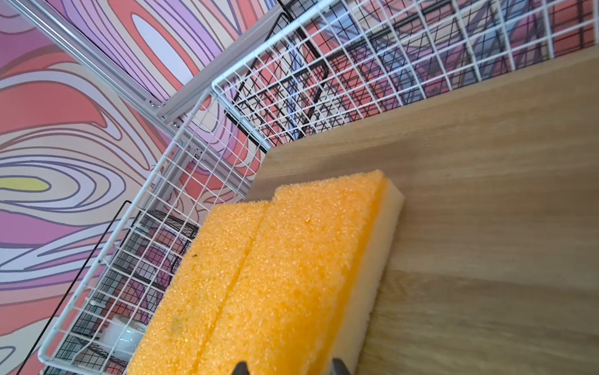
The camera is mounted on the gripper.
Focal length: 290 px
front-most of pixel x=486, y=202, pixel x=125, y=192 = pixel x=486, y=202
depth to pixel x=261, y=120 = 24.7 cm
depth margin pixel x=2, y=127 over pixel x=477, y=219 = 36.5 cm
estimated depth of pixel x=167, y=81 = 58.1 cm
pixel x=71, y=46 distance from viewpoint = 54.6 cm
